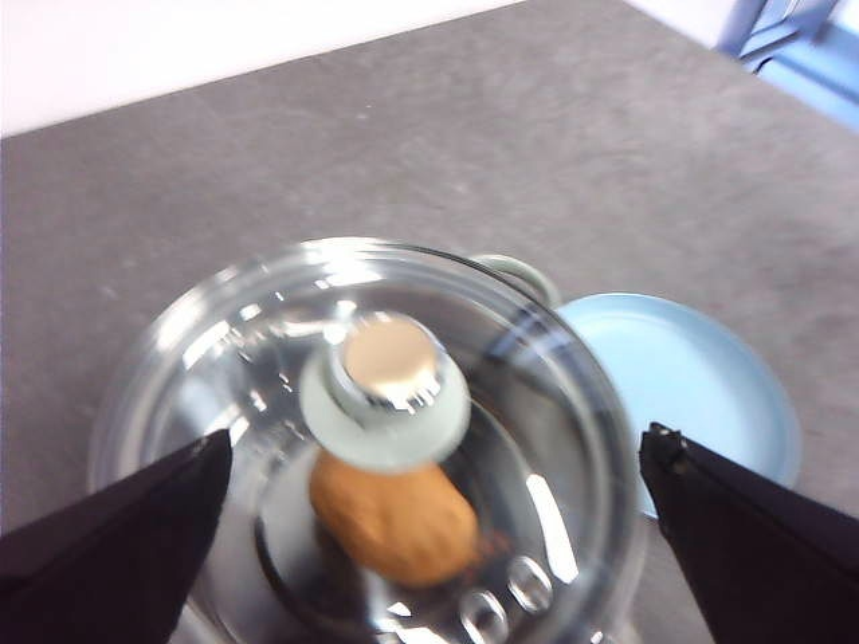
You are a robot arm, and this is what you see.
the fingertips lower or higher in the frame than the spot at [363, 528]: higher
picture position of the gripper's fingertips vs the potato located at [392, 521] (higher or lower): higher
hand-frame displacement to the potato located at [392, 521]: left 0.023 m, down 0.121 m, forward 0.128 m
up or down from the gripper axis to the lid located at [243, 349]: down
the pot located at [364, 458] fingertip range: 0.119 m
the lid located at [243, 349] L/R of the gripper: left
